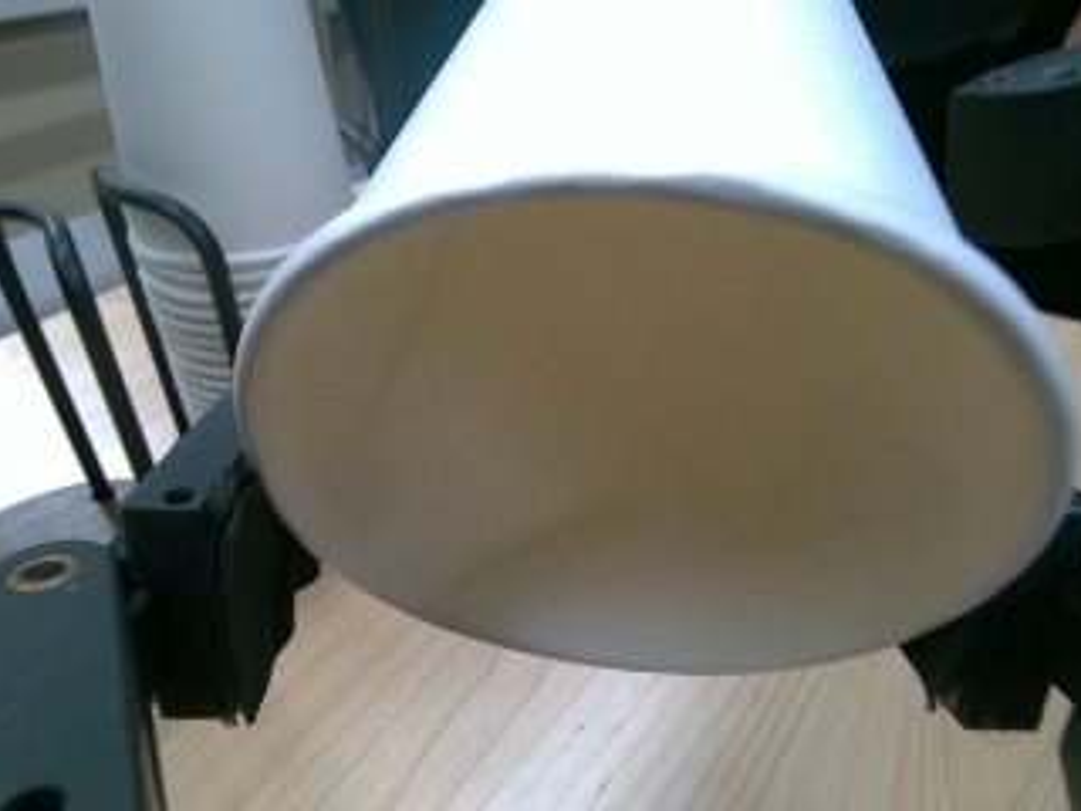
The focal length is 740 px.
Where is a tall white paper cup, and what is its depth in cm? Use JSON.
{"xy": [761, 413], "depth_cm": 6.1}
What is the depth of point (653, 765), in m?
0.201
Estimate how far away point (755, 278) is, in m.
0.052
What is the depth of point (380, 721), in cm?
21.4
